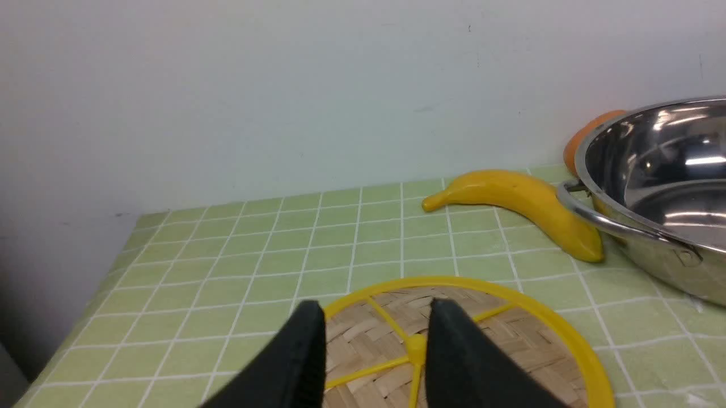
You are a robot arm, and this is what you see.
Prompt: How far are the surface at (x=357, y=199) and the surface at (x=531, y=29) from each other?
1: 11.4 centimeters
2: 25.0 centimeters
3: 120.8 centimeters
4: 55.0 centimeters
Response: 2: 25.0 centimeters

Prompt: Between the surface at (x=444, y=344) and the surface at (x=531, y=29), how much farther out is the latter?
1: 25.8 centimeters
2: 40.6 centimeters
Response: 2: 40.6 centimeters

Prompt: Please give distance of the surface at (x=444, y=344) from the surface at (x=372, y=33).
1: 28.9 centimeters
2: 18.5 centimeters
3: 45.3 centimeters
4: 70.9 centimeters
Response: 3: 45.3 centimeters

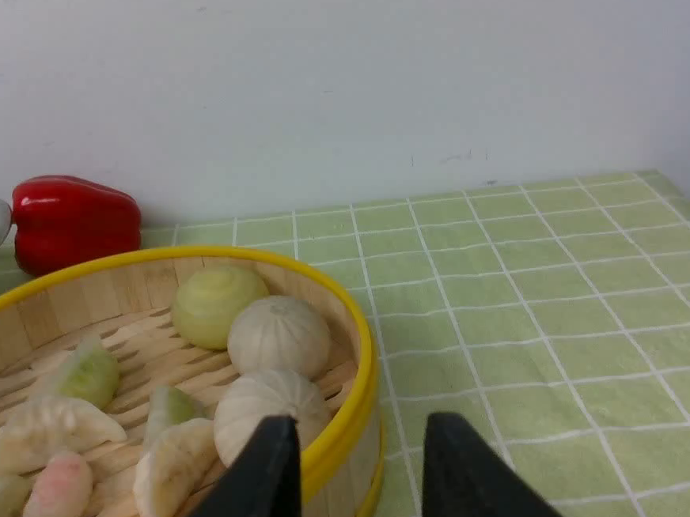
Prompt: How far are the surface at (x=160, y=503) and the surface at (x=338, y=477) from each other?
1: 5.0 centimeters
2: 7.4 centimeters
Response: 2: 7.4 centimeters

Prompt: Between the surface at (x=497, y=275) and the surface at (x=379, y=87), how much farther out is the latter?
1: 7.4 centimeters
2: 13.9 centimeters
3: 26.1 centimeters
4: 3.9 centimeters
Response: 1: 7.4 centimeters

Prompt: Please give distance of the surface at (x=475, y=182) from the surface at (x=497, y=275).
1: 14.6 centimeters
2: 3.1 centimeters
3: 6.7 centimeters
Response: 1: 14.6 centimeters

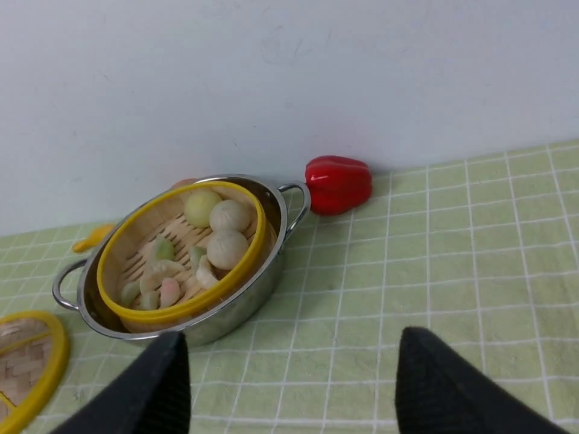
Prompt: How far are the surface at (x=71, y=240) and the surface at (x=331, y=356) from each other?
1: 114.6 centimeters
2: 54.7 centimeters
Response: 2: 54.7 centimeters

Prompt: Between the surface at (x=374, y=251) and the surface at (x=82, y=180), how much farther out is the latter?
1: 19.6 centimeters
2: 80.0 centimeters
3: 39.6 centimeters
Response: 1: 19.6 centimeters

Prompt: Please give distance of the surface at (x=278, y=311) from the surface at (x=34, y=222).
1: 98.9 centimeters
2: 53.8 centimeters
3: 29.2 centimeters
Response: 2: 53.8 centimeters

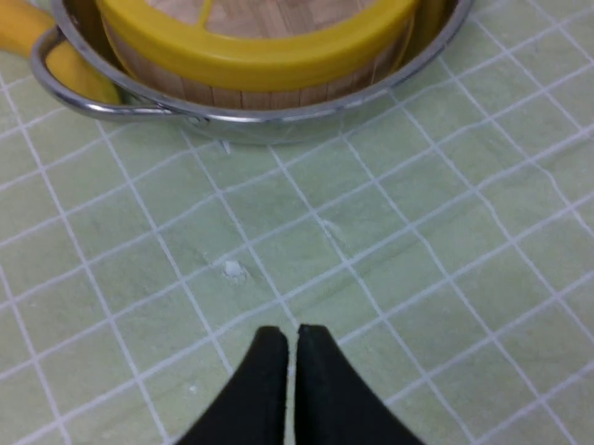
Prompt: How far are the surface at (x=21, y=125) and the surface at (x=95, y=55) from each other?
1: 42.8 centimeters
2: 21.6 centimeters
3: 10.9 centimeters
4: 85.0 centimeters
Response: 3: 10.9 centimeters

Prompt: Please give distance of the surface at (x=563, y=156) from the surface at (x=503, y=72).
1: 5.1 centimeters
2: 7.9 centimeters
3: 3.3 centimeters
4: 2.1 centimeters
Response: 2: 7.9 centimeters

